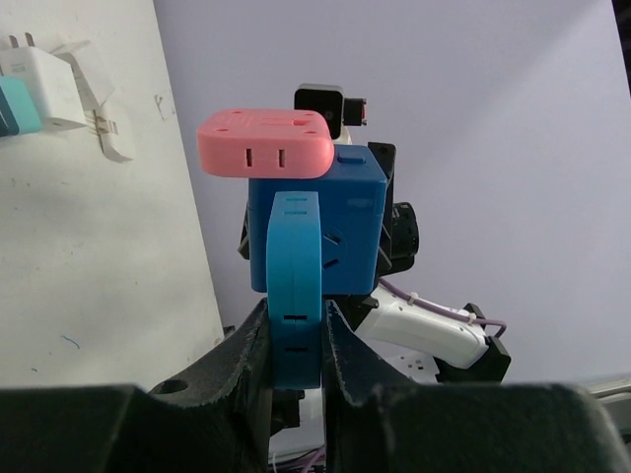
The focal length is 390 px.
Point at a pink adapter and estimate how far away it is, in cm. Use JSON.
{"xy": [259, 143], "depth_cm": 14.6}
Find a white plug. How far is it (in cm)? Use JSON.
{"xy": [95, 86], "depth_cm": 38.9}
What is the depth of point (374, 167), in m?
0.175
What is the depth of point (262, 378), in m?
0.108
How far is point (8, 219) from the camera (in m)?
0.280
